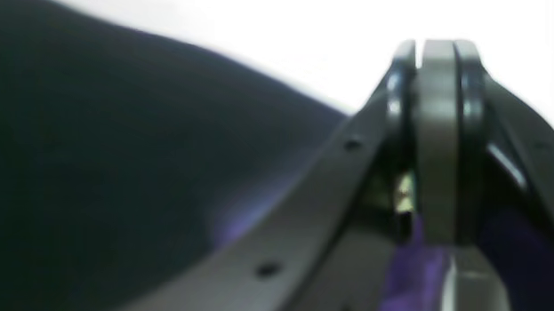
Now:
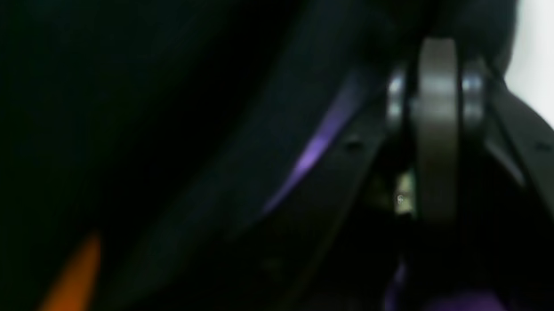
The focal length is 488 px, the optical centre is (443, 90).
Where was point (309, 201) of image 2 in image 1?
on the gripper
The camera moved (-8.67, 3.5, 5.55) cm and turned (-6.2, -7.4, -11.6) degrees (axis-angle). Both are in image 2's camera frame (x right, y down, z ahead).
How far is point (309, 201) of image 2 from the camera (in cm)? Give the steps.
In image 1: it moves with the camera, so can't triangulate
Estimated depth ≈ 6.9 cm
